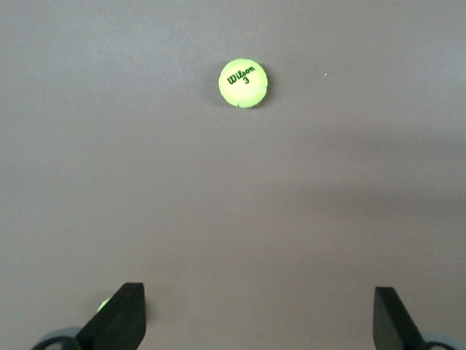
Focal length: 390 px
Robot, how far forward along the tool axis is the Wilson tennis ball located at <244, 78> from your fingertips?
The Wilson tennis ball located at <244, 78> is 15 in ahead.

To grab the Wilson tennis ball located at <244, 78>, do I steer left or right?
Pretty sure it's left.

